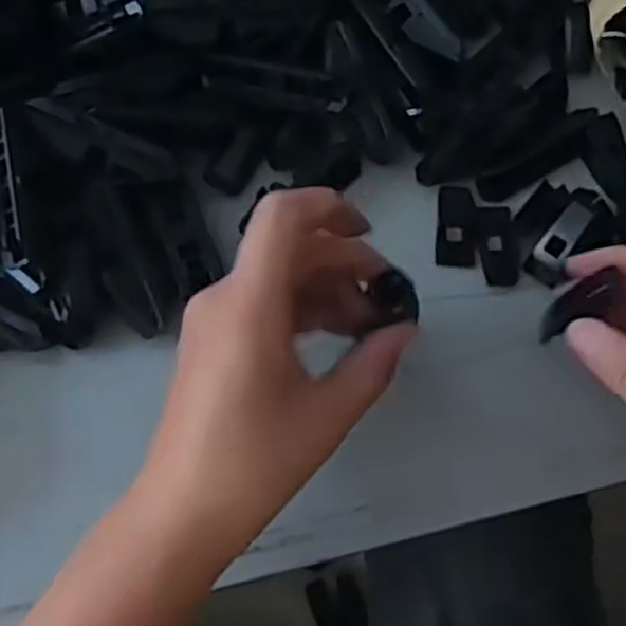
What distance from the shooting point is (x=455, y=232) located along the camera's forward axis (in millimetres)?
381

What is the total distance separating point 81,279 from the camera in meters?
0.337

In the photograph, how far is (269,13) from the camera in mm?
362

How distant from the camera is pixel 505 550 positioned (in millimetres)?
429

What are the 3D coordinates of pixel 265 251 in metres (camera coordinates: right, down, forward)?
(-0.015, -0.022, 0.265)

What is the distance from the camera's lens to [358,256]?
32.2cm

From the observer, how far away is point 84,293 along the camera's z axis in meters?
0.338

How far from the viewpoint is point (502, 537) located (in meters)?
0.431

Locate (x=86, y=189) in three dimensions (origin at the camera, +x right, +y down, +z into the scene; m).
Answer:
(-0.100, -0.057, 0.351)

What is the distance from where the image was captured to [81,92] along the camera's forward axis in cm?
36.5

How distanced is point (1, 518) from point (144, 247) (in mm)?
131

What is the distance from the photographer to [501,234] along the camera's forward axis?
380 millimetres

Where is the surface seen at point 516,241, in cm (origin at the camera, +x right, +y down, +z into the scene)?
(9.8, -3.6, 37.8)

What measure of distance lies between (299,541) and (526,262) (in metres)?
0.163
